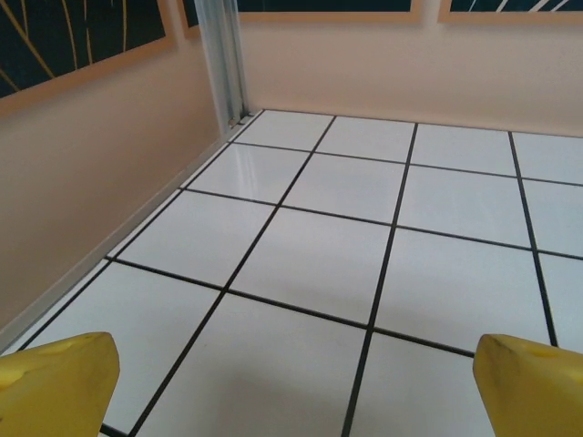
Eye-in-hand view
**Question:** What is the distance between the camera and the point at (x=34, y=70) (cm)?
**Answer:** About 27.8 cm.

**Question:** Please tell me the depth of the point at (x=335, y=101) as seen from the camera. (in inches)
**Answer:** About 19.5 in.

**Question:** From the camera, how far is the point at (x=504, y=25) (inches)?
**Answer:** About 14.9 in.

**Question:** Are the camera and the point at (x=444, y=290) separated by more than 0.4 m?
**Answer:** No.

